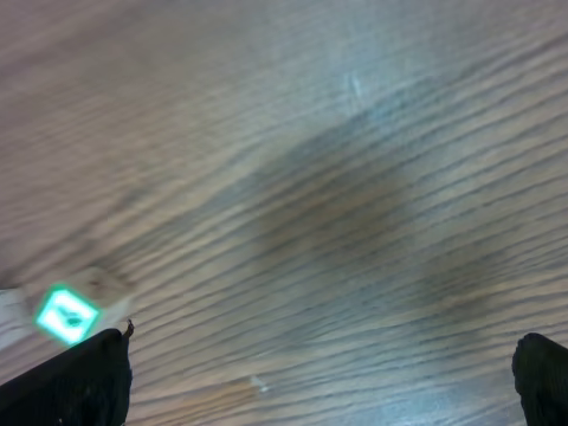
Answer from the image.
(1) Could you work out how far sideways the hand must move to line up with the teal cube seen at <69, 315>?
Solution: Just about 5.5 inches to the left.
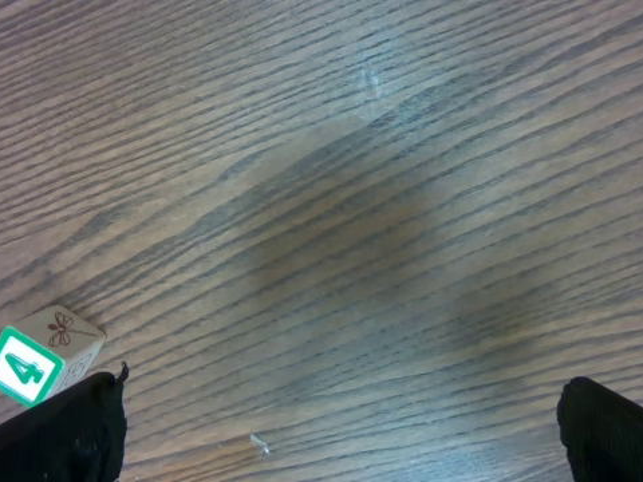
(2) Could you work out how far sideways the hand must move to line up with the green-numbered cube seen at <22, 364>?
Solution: Just about 5.6 inches to the left.
